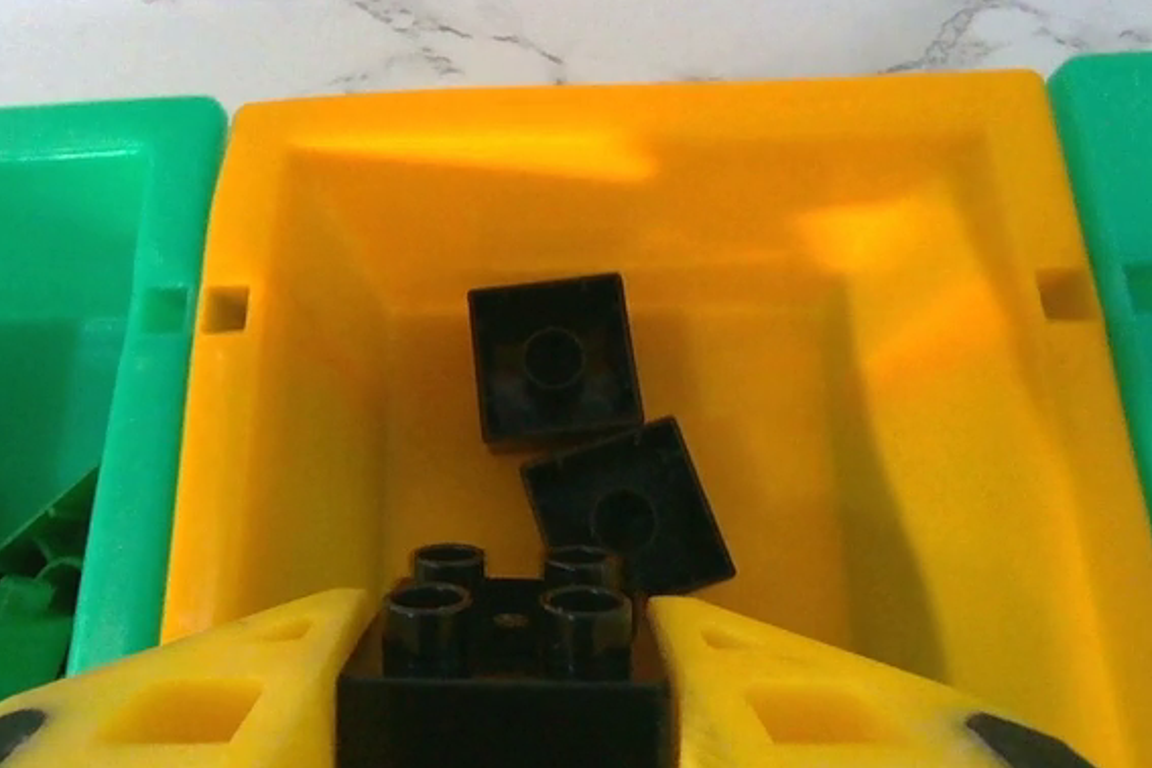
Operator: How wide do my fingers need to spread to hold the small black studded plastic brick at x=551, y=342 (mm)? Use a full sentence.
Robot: Side to side, the width of the small black studded plastic brick at x=551, y=342 is about 31 millimeters.
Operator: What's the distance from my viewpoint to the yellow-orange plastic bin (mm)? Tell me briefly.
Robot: The depth of the yellow-orange plastic bin is 154 millimeters.
